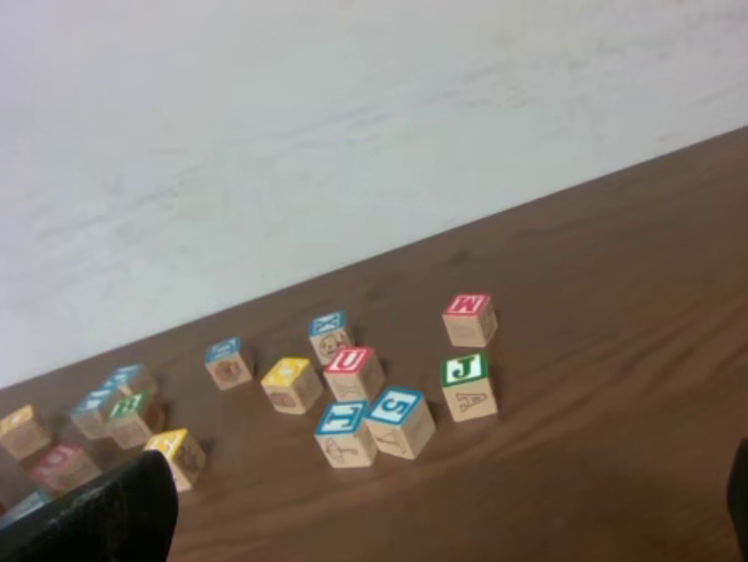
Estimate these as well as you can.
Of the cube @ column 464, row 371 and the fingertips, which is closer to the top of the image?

The cube @ column 464, row 371 is nearer the top of the image than the fingertips.

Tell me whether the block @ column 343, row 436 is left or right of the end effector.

For the block @ column 343, row 436, it's left.

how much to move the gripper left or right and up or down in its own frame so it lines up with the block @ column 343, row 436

It's 6.2 cm left and 14.4 cm down in the gripper's frame.

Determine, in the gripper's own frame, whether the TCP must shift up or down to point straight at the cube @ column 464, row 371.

In the gripper frame, the vertical direction toward the cube @ column 464, row 371 is down.

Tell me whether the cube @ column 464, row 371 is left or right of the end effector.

For the cube @ column 464, row 371, it's right.

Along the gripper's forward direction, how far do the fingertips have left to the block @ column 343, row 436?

About 19.8 cm, forward only.

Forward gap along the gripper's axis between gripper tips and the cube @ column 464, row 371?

That'd be 23.0 cm.

